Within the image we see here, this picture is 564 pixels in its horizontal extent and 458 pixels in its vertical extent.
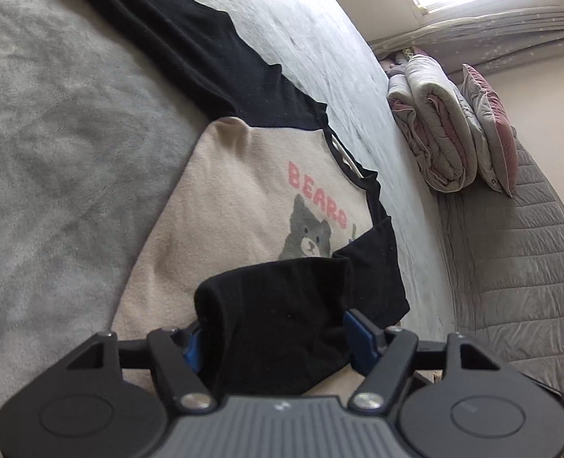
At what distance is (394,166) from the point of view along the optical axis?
702 millimetres

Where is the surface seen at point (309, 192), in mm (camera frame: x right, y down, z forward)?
(28, -37, 296)

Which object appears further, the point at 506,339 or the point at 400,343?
the point at 506,339

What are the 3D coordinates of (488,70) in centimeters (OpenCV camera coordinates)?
(177.1, -140.2, 181.6)

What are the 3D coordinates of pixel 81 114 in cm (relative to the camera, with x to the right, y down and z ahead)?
(-10.9, -6.5, 12.6)

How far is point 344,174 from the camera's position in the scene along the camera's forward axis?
38.6 cm

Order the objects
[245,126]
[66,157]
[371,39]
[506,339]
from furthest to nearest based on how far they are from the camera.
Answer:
[371,39]
[506,339]
[245,126]
[66,157]

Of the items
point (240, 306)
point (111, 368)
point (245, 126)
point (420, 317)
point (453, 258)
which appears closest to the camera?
point (111, 368)

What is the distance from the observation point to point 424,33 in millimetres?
1720

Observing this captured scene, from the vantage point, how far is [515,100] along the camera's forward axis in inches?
60.37

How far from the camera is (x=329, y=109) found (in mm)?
438

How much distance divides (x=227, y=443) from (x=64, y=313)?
0.101 meters

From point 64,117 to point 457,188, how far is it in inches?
52.06

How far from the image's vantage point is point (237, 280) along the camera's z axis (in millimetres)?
168

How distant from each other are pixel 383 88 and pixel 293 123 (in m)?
0.950

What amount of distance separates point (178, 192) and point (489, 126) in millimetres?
1239

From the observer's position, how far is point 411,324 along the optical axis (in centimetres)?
49.9

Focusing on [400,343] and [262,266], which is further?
[262,266]

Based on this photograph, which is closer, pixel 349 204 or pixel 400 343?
pixel 400 343

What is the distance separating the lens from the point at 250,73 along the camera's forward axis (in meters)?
0.272

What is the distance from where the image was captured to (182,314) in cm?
14.2

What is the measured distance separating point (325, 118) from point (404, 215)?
370 mm

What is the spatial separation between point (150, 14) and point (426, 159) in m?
1.149
